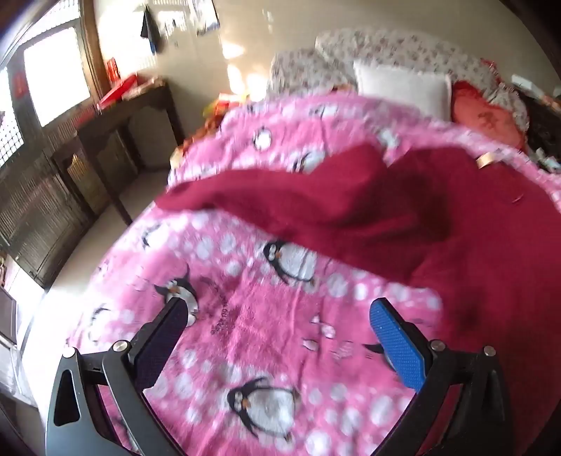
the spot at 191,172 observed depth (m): 0.366
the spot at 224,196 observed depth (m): 0.221
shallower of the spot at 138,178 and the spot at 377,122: spot at 377,122
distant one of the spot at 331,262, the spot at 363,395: spot at 331,262
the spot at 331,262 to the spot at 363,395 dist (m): 0.124
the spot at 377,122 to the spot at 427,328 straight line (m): 0.318
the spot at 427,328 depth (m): 0.143
